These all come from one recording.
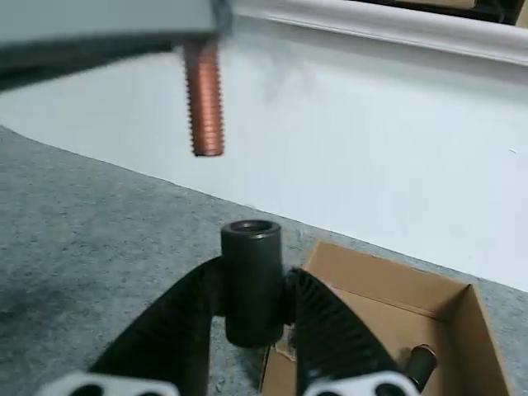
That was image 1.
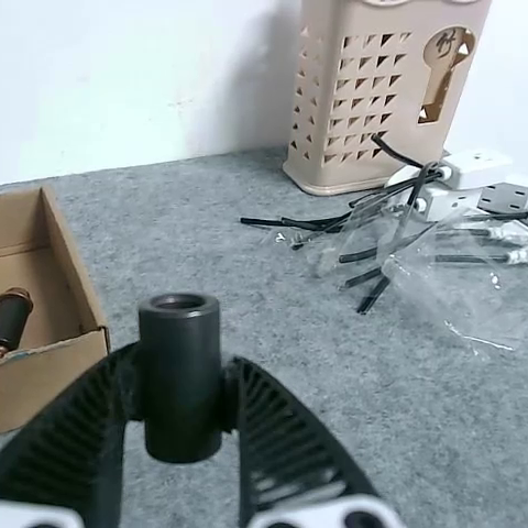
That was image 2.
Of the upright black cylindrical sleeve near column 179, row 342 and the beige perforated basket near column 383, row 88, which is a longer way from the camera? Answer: the beige perforated basket
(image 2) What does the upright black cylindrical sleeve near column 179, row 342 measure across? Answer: 2.0 centimeters
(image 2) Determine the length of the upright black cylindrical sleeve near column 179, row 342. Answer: 4.1 centimeters
